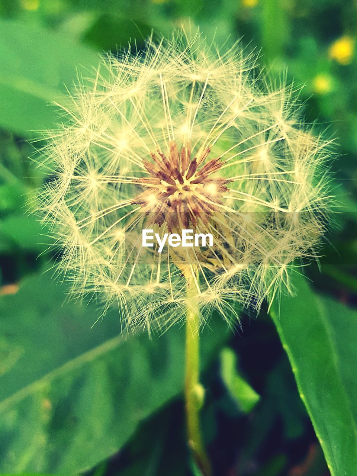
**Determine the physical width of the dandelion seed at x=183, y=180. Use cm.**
It's about 4.6 cm across.

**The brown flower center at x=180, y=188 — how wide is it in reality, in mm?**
My estimate is 14 mm.

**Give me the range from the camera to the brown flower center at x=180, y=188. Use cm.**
Looks like 9.8 cm.

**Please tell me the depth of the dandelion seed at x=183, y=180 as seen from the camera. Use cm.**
Its depth is about 9.9 cm.

